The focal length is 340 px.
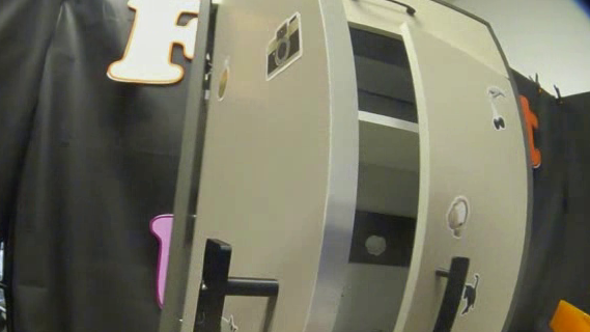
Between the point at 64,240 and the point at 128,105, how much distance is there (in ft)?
1.259

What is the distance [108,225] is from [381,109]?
66.3 cm

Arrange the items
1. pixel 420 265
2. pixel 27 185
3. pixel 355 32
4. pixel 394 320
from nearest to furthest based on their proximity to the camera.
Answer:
pixel 420 265, pixel 355 32, pixel 27 185, pixel 394 320

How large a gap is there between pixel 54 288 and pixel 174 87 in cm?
59.0

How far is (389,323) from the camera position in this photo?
25.47 inches

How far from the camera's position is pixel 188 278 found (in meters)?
0.321

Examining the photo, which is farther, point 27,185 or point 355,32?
point 27,185

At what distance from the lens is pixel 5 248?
18.79 inches

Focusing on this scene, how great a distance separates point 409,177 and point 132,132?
0.609 metres

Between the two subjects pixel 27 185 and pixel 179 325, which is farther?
pixel 27 185

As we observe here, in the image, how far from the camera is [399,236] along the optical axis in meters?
0.675

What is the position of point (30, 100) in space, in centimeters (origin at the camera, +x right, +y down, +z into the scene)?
(-55.0, -20.1, 55.0)

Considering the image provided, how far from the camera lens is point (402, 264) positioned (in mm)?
669

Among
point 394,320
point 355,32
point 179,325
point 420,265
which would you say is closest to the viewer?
point 420,265

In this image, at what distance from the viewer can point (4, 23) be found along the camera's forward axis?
43.3 centimetres

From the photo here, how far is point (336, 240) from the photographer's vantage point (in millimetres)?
119

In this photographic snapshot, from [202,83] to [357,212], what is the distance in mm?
421

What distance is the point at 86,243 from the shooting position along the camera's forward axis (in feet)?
1.967

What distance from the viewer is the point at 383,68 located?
57.8 cm

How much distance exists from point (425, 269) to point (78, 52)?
85.3cm

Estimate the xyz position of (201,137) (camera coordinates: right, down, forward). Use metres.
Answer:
(-0.102, -0.038, 0.362)

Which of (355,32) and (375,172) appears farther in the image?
(375,172)

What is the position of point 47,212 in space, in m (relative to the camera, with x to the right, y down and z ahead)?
(-0.518, 0.096, 0.551)
